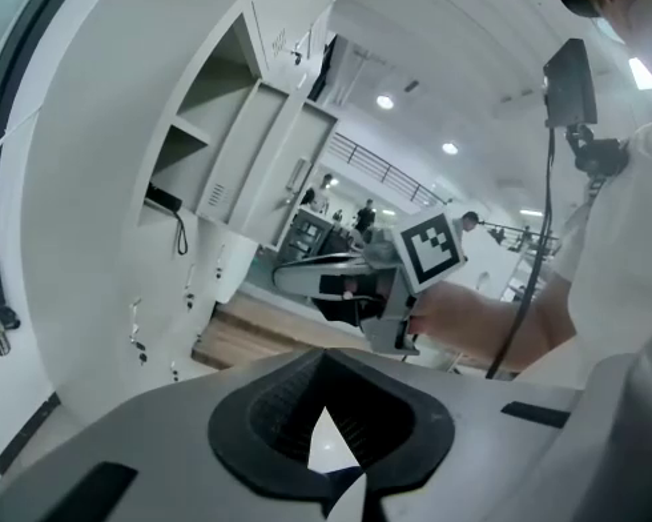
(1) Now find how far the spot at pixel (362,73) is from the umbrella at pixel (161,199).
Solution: The distance from the umbrella at pixel (161,199) to the spot at pixel (362,73) is 256.7 in.
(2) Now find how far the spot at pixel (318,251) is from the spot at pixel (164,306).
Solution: The distance from the spot at pixel (164,306) to the spot at pixel (318,251) is 77.7 in.
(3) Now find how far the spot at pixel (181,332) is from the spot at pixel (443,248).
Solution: The distance from the spot at pixel (443,248) to the spot at pixel (181,332) is 37.5 in.
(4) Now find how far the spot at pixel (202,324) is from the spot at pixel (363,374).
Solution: The distance from the spot at pixel (363,374) to the spot at pixel (202,324) is 51.7 in.
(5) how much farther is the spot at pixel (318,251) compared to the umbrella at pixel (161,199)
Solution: The range offset of the spot at pixel (318,251) beyond the umbrella at pixel (161,199) is 80.0 in.
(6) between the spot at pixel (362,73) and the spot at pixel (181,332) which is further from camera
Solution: Between the spot at pixel (362,73) and the spot at pixel (181,332), the object deeper in the scene is the spot at pixel (362,73).
